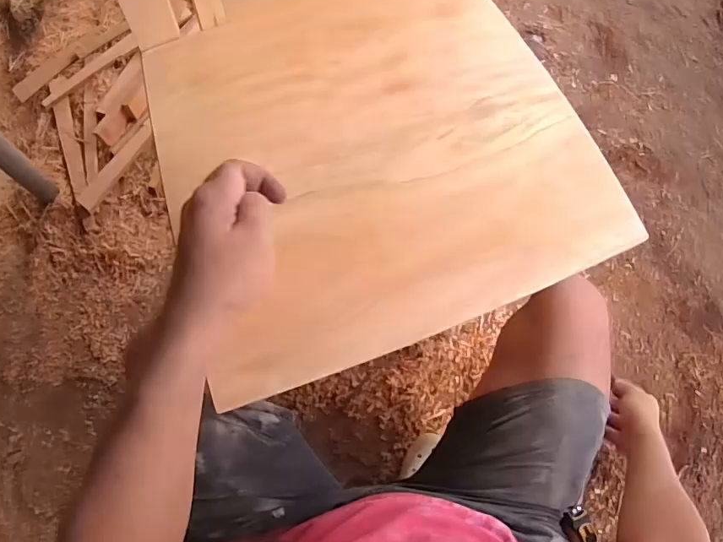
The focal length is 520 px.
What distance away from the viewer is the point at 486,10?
544 millimetres

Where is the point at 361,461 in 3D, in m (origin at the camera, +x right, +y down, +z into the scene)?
(0.004, 0.320, 0.833)

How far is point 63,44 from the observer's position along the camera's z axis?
93.5cm

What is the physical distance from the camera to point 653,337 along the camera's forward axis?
2.870 ft

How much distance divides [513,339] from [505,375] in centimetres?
5.1

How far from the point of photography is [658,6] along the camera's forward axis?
107.3cm

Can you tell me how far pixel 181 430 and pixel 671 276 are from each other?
930mm

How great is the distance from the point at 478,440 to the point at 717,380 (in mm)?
616

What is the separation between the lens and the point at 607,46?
1.060m

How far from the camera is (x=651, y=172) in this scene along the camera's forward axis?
95.7cm

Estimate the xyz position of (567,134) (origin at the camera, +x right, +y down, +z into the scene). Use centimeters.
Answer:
(22.2, -14.4, 51.1)

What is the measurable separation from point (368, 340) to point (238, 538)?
27.0cm

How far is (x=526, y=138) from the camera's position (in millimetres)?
503

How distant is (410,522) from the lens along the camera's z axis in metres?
0.405

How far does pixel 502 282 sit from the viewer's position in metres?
0.458

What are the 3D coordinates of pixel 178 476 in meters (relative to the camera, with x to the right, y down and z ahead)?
(-0.132, 0.152, 0.344)
